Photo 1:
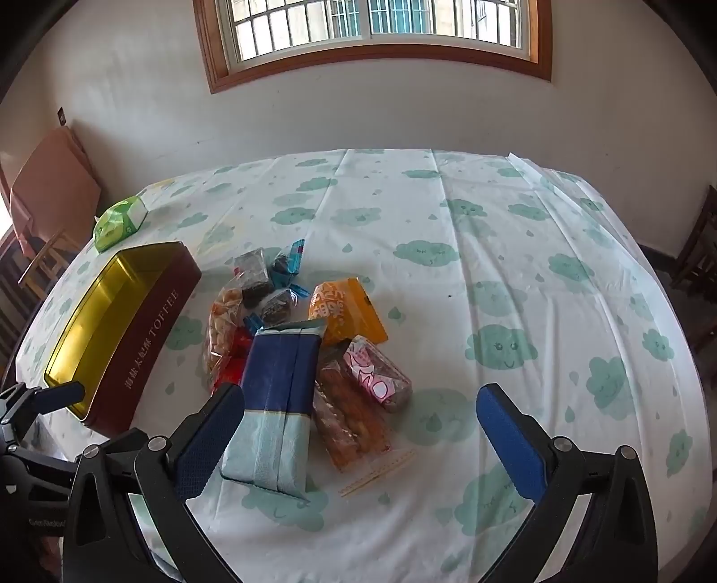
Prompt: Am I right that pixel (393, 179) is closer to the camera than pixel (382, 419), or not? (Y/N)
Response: N.

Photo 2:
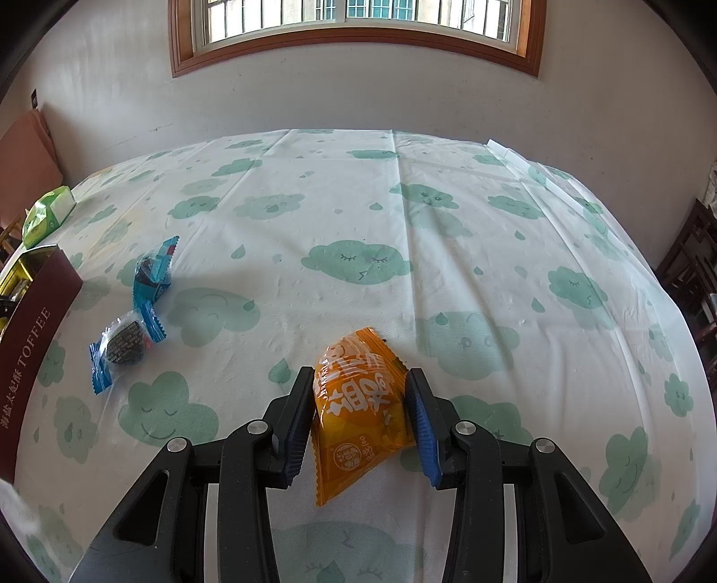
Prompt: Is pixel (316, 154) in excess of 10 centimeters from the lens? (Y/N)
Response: Y.

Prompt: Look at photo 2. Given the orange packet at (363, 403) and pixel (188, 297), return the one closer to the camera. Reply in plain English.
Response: That would be the orange packet at (363, 403).

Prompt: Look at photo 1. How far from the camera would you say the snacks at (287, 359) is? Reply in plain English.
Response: 17.8 centimeters.

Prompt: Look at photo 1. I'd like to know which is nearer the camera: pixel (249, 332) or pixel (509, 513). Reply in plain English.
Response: It's pixel (509, 513).

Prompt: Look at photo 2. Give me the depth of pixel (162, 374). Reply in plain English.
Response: Depth: 12.5 centimeters.

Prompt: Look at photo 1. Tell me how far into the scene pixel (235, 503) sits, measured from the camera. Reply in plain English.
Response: Close to 14.5 centimeters.

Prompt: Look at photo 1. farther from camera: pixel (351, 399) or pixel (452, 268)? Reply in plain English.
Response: Pixel (452, 268) sits farther back.

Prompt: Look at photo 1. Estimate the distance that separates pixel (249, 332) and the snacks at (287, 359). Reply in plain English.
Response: Close to 6.8 centimeters.

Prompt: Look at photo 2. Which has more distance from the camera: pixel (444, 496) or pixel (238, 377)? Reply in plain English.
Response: pixel (238, 377)

